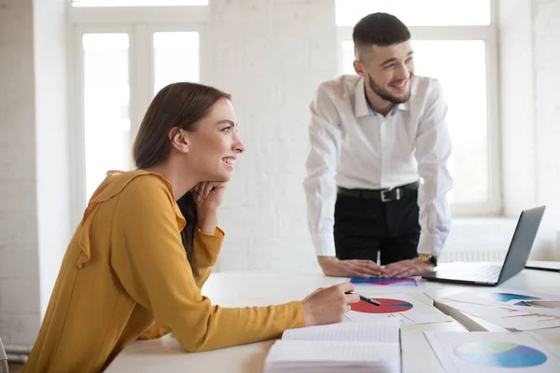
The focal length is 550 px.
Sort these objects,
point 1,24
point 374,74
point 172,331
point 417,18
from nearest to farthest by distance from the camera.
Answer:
point 172,331 < point 374,74 < point 1,24 < point 417,18

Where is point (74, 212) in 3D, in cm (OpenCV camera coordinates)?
(-129, 16, 344)

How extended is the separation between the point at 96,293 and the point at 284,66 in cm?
237

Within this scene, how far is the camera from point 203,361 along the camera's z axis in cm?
96

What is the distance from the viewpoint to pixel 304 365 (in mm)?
864

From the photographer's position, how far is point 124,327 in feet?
3.61

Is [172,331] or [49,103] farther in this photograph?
[49,103]

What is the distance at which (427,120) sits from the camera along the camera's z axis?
6.68ft

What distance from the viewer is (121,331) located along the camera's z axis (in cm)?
108

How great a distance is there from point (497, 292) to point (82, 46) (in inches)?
115

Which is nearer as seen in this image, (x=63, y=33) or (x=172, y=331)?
(x=172, y=331)

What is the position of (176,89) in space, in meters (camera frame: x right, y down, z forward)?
(-0.24, -0.23, 1.28)

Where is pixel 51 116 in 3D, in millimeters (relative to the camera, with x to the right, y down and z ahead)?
(-1313, -405, 3164)

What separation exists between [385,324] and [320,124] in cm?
112

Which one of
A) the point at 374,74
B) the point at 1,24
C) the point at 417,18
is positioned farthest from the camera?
the point at 417,18

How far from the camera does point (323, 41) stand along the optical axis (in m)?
3.20

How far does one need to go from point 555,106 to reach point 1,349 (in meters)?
3.08

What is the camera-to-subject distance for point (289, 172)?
3.22 metres

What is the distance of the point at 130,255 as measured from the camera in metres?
1.05

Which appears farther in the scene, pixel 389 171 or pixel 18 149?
pixel 18 149

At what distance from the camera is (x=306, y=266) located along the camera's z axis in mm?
3215

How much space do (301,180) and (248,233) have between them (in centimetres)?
44

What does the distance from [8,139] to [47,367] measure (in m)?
2.19
